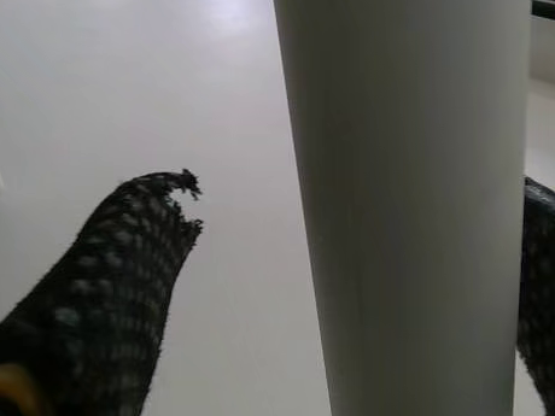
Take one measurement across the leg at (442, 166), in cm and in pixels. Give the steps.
True size ≈ 3.3 cm
Opposite edges: (297, 166), (524, 166)
Size in the image = 524 - 297 = 227 px
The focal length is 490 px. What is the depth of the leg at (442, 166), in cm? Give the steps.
Depth = focal length × true size / size in the image = 490 × 3.3 / 227 = 7.1 cm
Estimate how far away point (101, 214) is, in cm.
7.8
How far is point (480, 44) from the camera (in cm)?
6.2
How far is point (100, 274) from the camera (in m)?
0.065
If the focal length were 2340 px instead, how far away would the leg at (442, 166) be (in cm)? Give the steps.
Depth = focal length × true size / size in the image = 2340 × 3.3 / 227 = 34.0 cm
